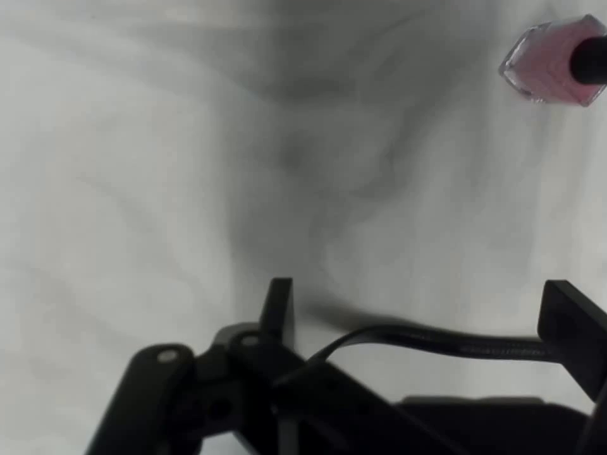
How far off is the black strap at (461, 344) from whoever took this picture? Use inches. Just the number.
10.4
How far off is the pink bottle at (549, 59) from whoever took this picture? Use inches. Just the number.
7.3
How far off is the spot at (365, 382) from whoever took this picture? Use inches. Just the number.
10.6
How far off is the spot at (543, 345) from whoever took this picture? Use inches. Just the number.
10.5
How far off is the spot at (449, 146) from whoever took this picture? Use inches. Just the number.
9.1
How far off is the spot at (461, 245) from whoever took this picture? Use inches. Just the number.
9.7
